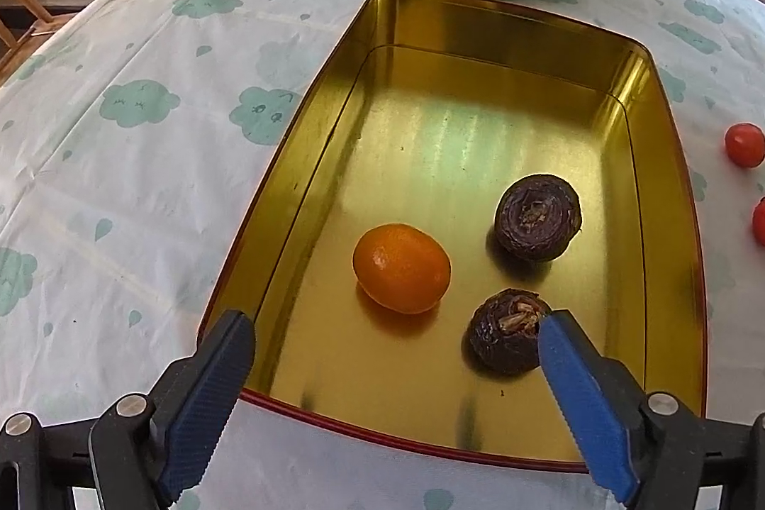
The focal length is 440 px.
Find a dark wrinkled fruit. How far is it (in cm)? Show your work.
Location: (539, 208)
Endpoints: (511, 254), (564, 180)
Apparent size = sqrt((564 - 511)**2 + (254 - 180)**2) = 91 px
Actual size ~ 4.1 cm
Distance from the camera = focal length * actual size / apparent size = 440 * 4.1 / 91 = 19.8 cm
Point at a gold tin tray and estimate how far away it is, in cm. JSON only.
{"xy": [444, 96], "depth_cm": 25.7}
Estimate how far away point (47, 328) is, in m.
0.162
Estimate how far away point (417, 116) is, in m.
0.247
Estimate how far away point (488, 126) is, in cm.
24.5
